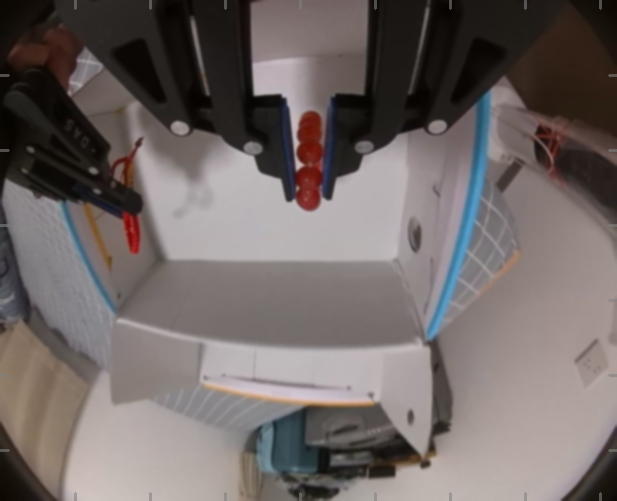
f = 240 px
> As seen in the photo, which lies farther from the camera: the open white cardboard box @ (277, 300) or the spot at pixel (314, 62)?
open white cardboard box @ (277, 300)
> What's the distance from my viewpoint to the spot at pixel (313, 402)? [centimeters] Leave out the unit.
35.3
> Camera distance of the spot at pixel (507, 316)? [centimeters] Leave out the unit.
49.5
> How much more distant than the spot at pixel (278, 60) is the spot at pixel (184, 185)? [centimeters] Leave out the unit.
7.2
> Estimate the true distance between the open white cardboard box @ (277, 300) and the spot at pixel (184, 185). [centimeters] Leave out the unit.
16.5
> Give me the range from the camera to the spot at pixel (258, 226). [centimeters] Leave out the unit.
26.0
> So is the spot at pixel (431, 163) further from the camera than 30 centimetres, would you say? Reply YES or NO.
NO
